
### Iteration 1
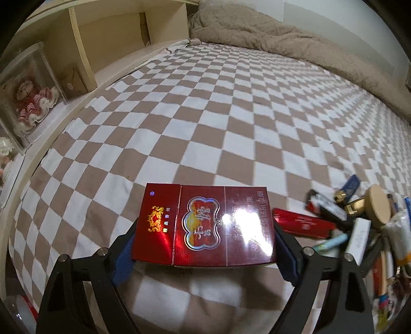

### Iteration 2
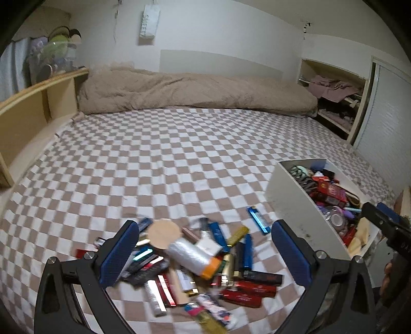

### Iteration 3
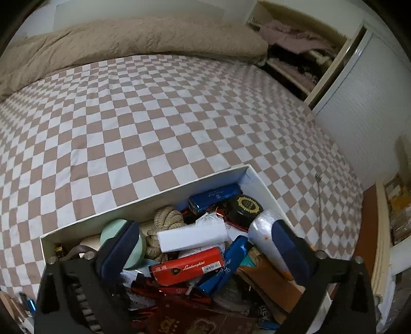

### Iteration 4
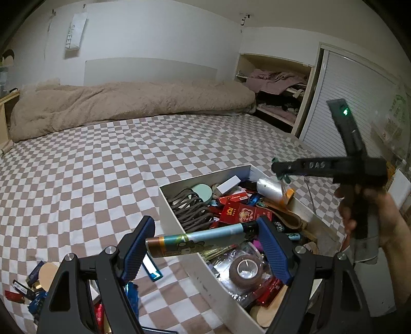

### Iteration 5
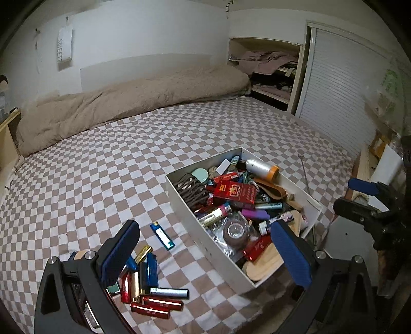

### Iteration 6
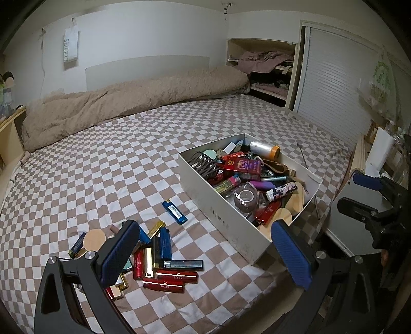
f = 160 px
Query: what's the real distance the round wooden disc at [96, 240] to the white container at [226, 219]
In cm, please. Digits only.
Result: 30.4
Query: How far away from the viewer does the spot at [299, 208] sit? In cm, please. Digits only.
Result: 30.1
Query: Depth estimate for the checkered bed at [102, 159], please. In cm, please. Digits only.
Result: 55.4
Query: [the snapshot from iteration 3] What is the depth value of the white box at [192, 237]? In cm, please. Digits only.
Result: 14.0
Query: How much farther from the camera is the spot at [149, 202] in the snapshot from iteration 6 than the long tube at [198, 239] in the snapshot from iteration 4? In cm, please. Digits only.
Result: 31.8
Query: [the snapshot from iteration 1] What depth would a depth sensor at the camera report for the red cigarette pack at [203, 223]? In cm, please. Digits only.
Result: 9.1
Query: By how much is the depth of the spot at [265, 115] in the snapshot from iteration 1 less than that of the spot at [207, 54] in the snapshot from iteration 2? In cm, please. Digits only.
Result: 73.7
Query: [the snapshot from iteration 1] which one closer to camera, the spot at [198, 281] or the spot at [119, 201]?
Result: spot at [198, 281]
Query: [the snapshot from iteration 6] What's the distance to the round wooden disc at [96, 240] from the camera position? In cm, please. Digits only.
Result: 28.4
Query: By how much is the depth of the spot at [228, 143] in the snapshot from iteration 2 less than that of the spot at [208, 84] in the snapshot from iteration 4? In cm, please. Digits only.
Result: 49.9
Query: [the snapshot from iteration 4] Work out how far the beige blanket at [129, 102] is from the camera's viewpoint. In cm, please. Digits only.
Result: 79.9
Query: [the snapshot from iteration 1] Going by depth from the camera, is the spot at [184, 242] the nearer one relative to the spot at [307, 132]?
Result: yes
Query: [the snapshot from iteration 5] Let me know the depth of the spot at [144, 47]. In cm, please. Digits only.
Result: 87.1
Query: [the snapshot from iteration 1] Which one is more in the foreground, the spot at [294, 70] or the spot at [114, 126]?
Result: spot at [114, 126]
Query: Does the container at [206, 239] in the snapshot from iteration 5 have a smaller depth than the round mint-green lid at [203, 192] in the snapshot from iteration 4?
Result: yes
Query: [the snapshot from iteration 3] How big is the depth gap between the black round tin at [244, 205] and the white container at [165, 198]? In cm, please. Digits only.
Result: 2.9
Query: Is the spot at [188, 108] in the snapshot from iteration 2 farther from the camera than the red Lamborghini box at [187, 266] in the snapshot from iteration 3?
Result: yes
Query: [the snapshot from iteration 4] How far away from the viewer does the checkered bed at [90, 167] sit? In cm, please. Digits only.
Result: 44.3
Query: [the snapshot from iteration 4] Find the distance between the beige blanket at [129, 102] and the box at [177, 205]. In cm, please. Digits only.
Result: 83.1
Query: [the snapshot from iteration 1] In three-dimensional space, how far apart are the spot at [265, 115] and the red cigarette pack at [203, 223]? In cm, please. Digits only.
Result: 22.5
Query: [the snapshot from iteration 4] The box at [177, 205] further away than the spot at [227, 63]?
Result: no
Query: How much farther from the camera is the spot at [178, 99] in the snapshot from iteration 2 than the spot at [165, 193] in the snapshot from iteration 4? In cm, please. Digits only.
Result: 61.6
